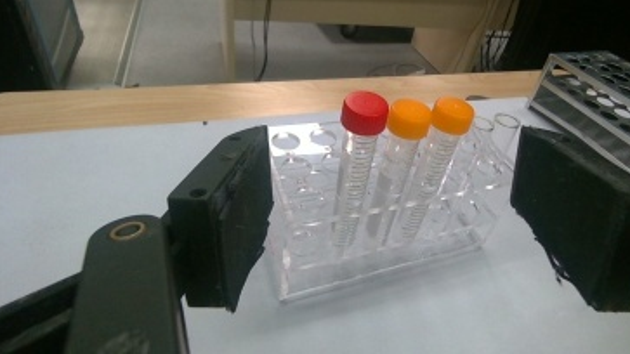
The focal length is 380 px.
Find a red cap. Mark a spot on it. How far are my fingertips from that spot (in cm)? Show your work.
Where the fingertips would meet: pixel (387, 152), depth ≈ 11.2 cm
Red cap: pixel (365, 108), depth ≈ 16.7 cm
Ahead = object depth - fingertip depth = 16.7 - 11.2 = 5.5 cm
Right of the fingertips ≈ -0.5 cm
Down from the fingertips ≈ -1.8 cm
Distance = √(ahead² + right² + down²) = √(5.5² + (-0.5)² + (-1.8)²) = 5.8 cm
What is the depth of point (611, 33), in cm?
116.5
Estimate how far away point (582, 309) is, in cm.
25.1
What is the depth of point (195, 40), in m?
1.98
